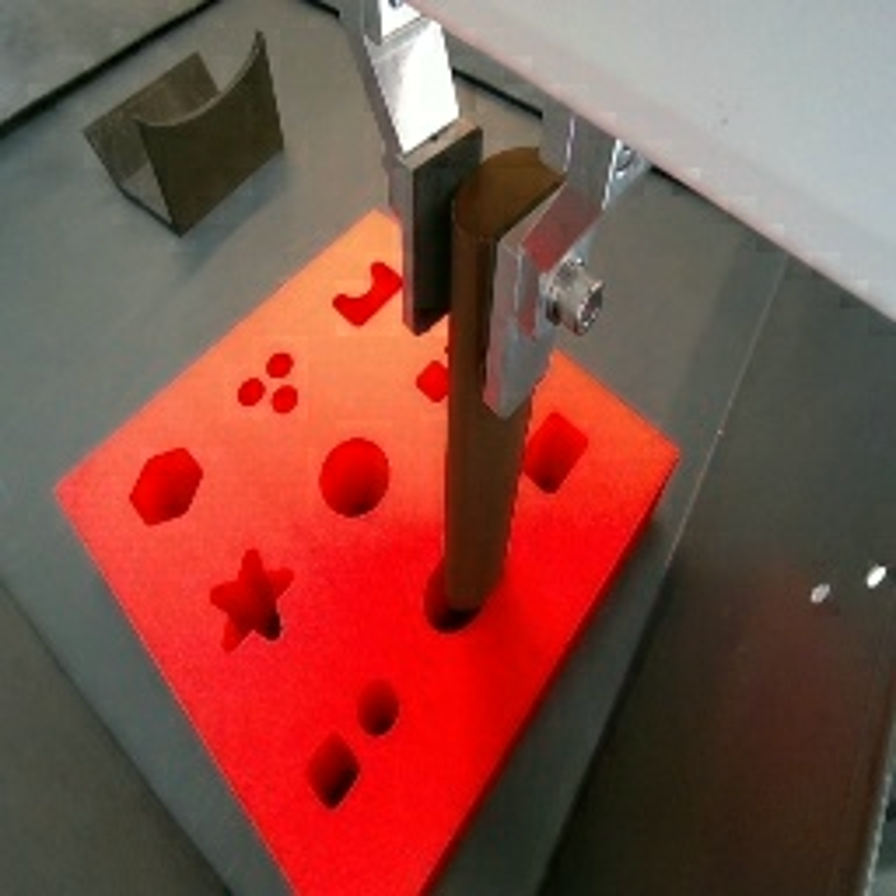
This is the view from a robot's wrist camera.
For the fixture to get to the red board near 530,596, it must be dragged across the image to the right.
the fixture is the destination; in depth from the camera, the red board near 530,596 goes farther
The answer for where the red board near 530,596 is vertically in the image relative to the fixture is down.
